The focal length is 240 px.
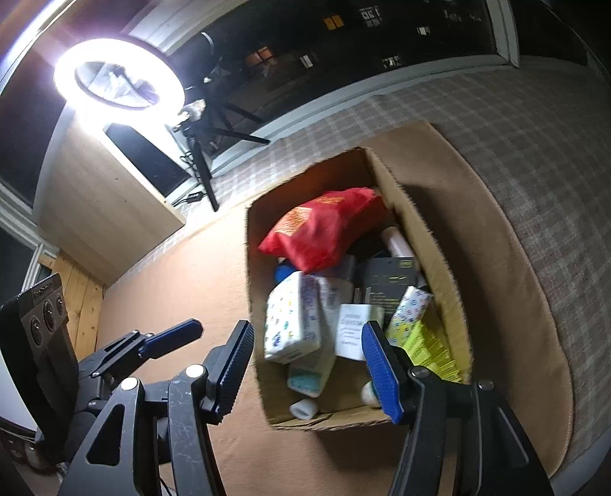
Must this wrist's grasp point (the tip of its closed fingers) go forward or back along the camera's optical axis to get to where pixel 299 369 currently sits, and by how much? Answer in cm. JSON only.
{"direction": "forward", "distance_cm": 7.2}

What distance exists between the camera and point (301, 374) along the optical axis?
19.9 cm

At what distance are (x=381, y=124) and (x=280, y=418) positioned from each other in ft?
1.42

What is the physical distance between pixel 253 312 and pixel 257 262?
63 mm

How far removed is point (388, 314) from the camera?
19.7 centimetres

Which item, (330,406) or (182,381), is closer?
(182,381)

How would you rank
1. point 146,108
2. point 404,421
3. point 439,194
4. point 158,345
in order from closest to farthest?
point 404,421
point 158,345
point 439,194
point 146,108

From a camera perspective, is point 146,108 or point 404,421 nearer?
point 404,421

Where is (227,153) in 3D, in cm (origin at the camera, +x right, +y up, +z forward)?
(-19.4, 27.1, 50.8)

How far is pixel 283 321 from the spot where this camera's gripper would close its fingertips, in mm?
70

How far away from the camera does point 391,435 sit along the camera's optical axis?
0.538 ft

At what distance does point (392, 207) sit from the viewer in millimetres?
241

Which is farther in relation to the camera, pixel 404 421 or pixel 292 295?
pixel 292 295

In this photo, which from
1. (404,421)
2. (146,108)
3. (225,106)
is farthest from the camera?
(225,106)

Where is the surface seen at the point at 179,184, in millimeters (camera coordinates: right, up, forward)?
(-361, 226, 573)

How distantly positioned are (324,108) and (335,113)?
37 mm

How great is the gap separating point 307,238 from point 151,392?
0.17m

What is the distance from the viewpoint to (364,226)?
21.8 cm

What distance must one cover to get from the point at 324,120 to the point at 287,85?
0.396 feet

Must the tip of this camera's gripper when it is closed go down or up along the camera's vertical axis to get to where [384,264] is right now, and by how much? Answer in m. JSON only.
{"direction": "up", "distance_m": 0.036}

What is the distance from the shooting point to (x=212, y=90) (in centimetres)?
37.3

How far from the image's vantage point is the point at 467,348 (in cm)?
12.1

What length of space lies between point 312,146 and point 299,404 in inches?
15.67

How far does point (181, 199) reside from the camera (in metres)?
0.57

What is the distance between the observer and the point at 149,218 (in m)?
0.47

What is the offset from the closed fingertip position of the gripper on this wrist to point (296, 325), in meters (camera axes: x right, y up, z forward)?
(-0.009, -0.011, 0.053)

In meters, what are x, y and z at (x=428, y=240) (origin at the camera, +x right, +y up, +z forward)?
(0.096, 0.019, 0.167)
